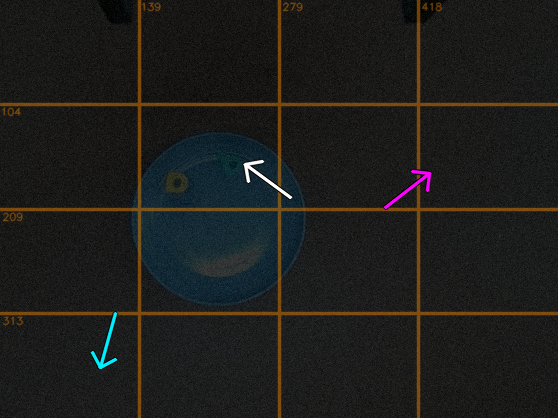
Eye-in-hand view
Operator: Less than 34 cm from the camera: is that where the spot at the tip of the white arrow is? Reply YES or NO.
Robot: NO.
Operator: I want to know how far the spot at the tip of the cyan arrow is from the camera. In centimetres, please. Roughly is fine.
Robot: 51 cm.
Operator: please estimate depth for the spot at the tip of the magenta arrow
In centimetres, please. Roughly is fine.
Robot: 58 cm.
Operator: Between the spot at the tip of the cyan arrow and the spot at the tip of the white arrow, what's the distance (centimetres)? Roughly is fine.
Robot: 28 cm.
